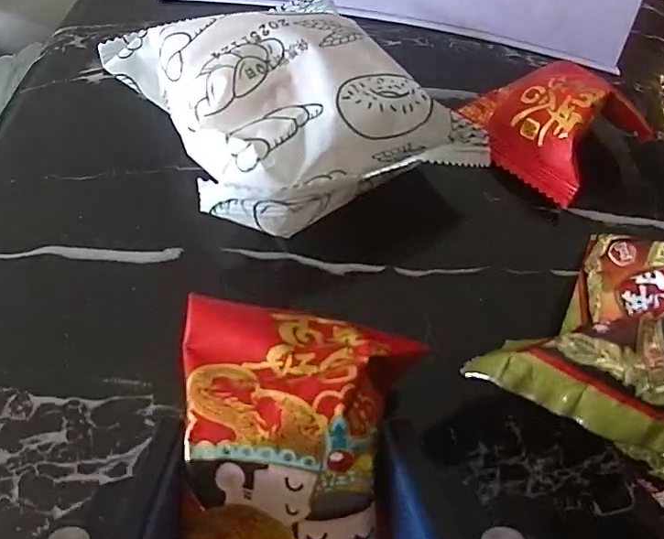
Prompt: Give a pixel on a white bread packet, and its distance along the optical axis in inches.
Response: (287, 111), 6 inches

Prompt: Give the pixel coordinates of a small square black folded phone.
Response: Not found

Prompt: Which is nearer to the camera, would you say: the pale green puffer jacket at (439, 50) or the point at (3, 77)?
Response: Not in the image

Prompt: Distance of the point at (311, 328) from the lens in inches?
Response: Roughly 5 inches

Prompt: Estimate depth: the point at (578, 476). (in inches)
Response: Roughly 5 inches

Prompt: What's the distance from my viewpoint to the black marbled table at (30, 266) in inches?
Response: Roughly 6 inches

